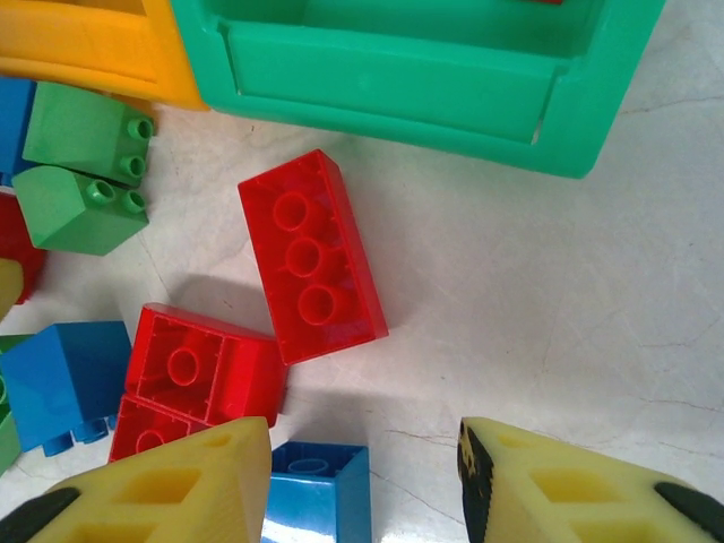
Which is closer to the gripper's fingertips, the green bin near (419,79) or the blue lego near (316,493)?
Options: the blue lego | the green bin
the blue lego
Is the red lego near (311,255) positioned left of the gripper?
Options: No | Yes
Yes
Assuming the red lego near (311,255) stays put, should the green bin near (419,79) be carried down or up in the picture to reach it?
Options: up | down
down
